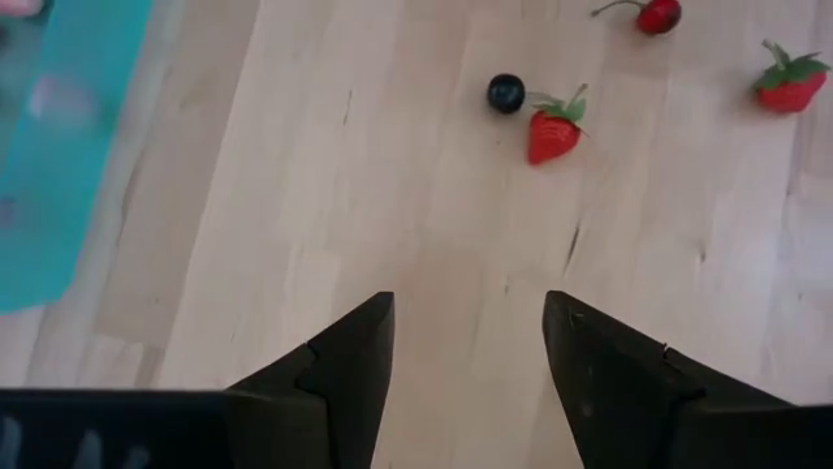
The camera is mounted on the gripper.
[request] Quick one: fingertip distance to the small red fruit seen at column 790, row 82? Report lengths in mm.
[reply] around 301 mm
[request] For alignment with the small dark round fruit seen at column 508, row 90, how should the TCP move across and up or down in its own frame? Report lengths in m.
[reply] 0.045 m to the right and 0.053 m up
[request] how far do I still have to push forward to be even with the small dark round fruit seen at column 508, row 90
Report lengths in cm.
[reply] around 18.6 cm
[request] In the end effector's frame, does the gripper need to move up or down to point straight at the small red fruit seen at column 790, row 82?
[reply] up
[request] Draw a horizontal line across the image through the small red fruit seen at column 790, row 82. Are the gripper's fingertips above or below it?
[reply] below
